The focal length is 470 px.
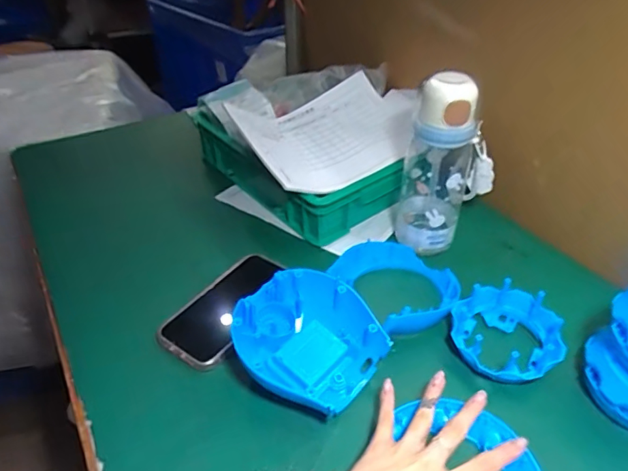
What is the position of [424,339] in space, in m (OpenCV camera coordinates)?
(0.120, 0.113, 0.518)

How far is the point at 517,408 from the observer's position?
0.47 meters

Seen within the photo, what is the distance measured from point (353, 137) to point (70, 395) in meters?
0.49

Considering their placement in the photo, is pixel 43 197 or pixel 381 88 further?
pixel 43 197

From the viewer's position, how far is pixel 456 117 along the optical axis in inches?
19.73

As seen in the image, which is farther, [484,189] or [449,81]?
[484,189]

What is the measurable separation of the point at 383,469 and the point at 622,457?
242 millimetres

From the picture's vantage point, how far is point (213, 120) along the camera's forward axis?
812mm

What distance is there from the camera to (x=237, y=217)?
0.75 m

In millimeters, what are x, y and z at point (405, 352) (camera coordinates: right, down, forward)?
(99, 126, 510)

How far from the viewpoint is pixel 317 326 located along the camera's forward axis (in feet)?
1.59

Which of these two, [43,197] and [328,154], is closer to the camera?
[328,154]

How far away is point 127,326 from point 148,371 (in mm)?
102

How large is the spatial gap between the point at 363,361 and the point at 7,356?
1026mm

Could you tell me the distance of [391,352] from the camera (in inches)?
20.12

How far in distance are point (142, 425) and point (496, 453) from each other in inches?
31.66

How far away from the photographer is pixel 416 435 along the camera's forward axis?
38.1 centimetres

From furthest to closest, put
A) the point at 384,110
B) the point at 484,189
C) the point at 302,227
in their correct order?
the point at 384,110 → the point at 302,227 → the point at 484,189

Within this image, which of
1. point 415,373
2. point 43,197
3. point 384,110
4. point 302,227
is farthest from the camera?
point 43,197

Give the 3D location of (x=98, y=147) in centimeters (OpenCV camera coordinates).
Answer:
(-41.6, -17.0, 91.5)

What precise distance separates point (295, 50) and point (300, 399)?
756mm

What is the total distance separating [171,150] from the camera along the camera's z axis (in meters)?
0.90

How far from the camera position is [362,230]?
2.237 ft
